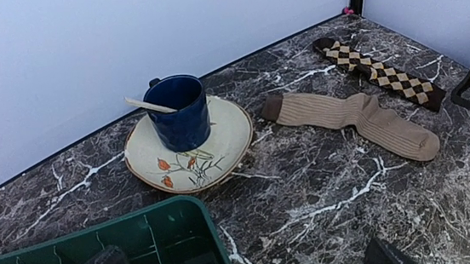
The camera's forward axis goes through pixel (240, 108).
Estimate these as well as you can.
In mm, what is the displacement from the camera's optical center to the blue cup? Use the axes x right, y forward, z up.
(-80, 398, -28)

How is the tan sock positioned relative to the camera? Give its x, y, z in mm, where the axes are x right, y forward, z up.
(229, 441, -29)

